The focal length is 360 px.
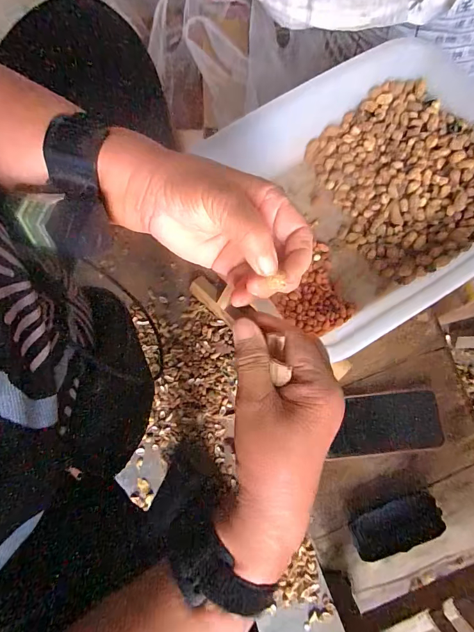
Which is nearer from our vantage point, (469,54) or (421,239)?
(421,239)

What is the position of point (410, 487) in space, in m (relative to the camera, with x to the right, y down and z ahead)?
(0.221, 0.219, 0.450)

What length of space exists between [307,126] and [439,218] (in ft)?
0.681

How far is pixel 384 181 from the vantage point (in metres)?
0.468

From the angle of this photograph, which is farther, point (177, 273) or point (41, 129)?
point (177, 273)

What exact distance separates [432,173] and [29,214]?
0.455 m

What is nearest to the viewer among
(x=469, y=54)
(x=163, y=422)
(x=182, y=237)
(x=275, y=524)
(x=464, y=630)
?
(x=275, y=524)

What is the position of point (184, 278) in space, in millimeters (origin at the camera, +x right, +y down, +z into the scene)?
(-121, -87, 815)

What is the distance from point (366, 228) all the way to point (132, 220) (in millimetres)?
330

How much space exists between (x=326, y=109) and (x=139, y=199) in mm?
352

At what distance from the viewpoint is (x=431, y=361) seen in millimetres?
486

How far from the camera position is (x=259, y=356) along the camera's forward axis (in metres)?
0.227

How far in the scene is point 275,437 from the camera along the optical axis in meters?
0.209

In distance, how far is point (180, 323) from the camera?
0.806 meters

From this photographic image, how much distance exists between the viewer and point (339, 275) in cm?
46.9

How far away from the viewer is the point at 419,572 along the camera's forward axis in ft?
1.465

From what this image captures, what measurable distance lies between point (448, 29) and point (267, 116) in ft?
1.127

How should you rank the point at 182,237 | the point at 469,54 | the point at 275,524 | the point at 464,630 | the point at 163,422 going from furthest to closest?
the point at 163,422, the point at 469,54, the point at 464,630, the point at 182,237, the point at 275,524

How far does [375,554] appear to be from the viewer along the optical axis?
432mm

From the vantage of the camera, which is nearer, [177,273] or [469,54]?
[469,54]

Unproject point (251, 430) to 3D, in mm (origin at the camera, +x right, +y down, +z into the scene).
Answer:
(9, 69, 213)

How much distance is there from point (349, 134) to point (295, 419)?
434mm

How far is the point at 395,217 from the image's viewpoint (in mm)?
465
